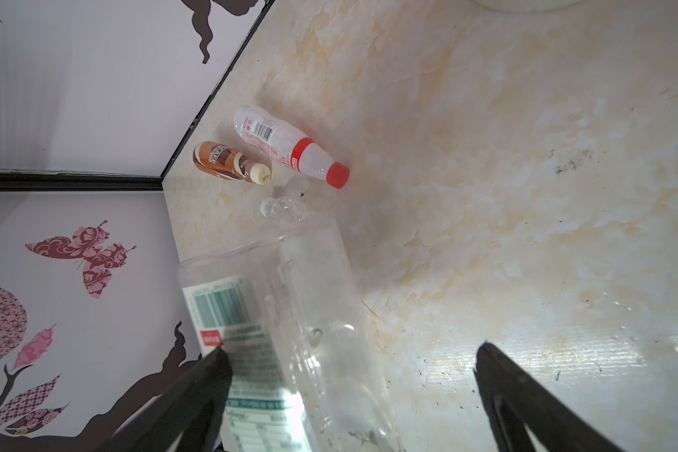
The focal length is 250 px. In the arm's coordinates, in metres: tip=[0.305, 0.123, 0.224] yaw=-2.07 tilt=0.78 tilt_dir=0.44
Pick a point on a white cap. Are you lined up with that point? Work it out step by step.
White cap: at (260, 174)
Spot straight below the gripper: (477, 260)
Offset right in the image ≈ -0.327 m
Offset up in the image ≈ 0.101 m
Image right, in the arm's axes = (cos(yaw), sin(yaw)) = (cos(-2.07), sin(-2.07)) = (-0.479, -0.878)
Image up, in the arm's axes = (-sin(yaw), cos(yaw)) = (0.878, -0.479)
Move = offset right × image right + offset up × image up = -0.327 × (-0.479, -0.878) + 0.101 × (0.878, -0.479) = (0.245, 0.239) m
Goal = tip + move = (0.305, 0.123) + (0.245, 0.239) = (0.550, 0.362) m
Length of the move = √(0.245² + 0.239²) = 0.342 m
Lined up (within 0.02 m)? 0.342 ≥ 0.02, so no
